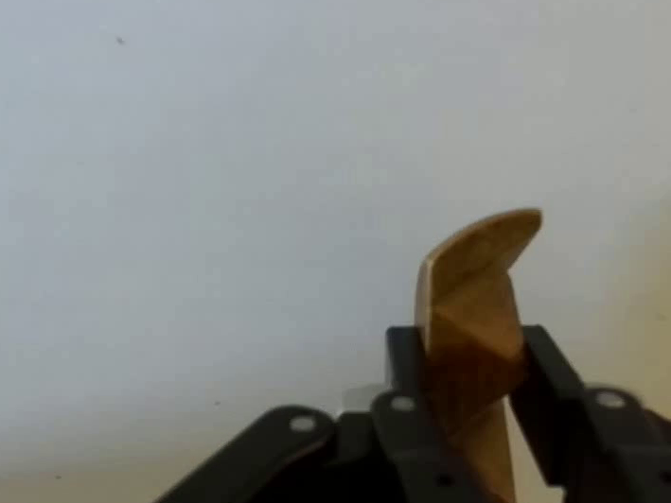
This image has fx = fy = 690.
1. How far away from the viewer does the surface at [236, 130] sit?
Approx. 0.179 m.
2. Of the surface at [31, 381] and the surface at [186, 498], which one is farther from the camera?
The surface at [31, 381].
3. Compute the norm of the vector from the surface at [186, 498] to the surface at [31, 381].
Approx. 0.117 m.
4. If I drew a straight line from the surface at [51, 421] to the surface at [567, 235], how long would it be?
Approx. 0.156 m.
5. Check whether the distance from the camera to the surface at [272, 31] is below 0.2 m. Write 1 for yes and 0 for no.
1
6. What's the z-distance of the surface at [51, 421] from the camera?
Approx. 0.201 m.
